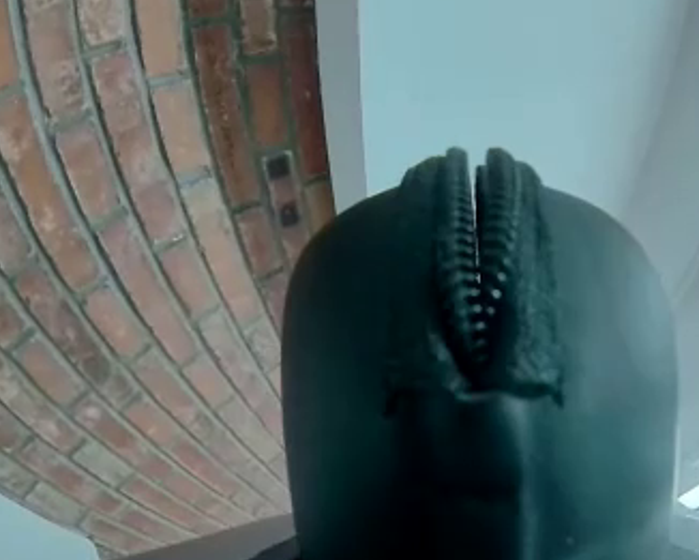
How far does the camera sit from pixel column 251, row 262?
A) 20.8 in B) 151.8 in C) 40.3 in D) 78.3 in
A)
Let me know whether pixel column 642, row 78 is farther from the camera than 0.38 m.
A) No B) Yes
B)
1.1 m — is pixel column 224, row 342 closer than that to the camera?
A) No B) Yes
B)
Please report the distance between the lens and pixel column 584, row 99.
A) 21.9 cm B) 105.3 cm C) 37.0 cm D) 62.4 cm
D)
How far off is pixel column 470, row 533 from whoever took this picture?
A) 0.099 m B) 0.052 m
B)
